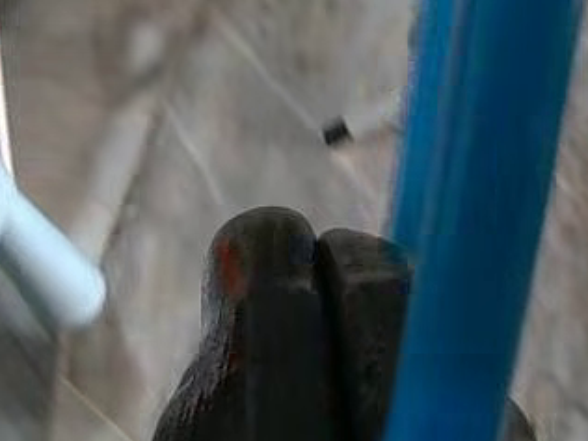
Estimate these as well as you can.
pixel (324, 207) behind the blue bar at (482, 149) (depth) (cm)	85.4
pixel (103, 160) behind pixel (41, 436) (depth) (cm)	15.6
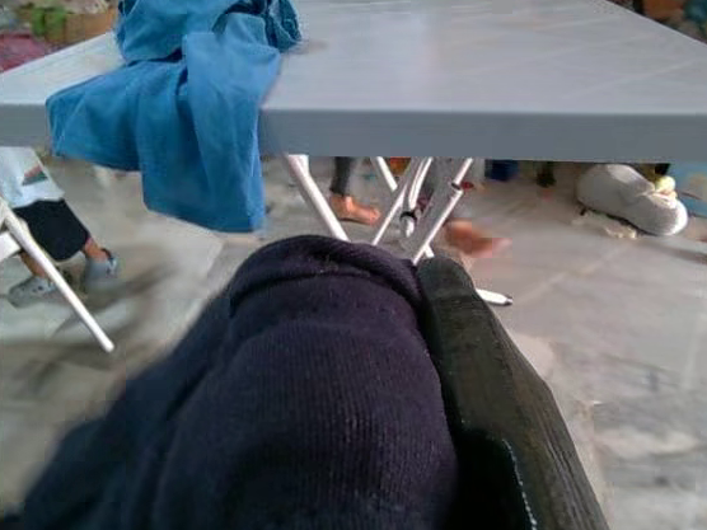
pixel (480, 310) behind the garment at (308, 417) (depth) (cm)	2.1
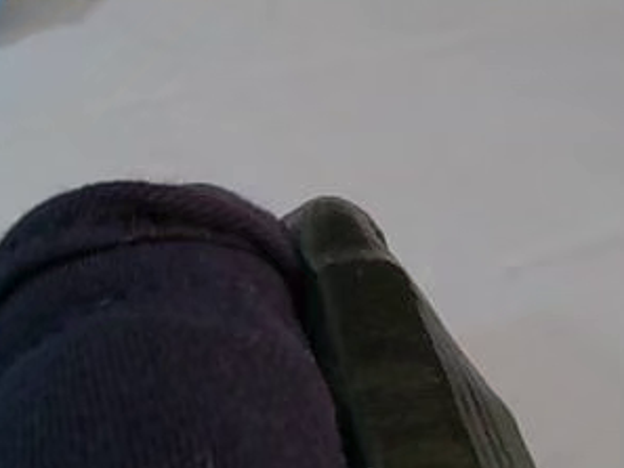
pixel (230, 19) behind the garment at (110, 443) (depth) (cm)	27.0
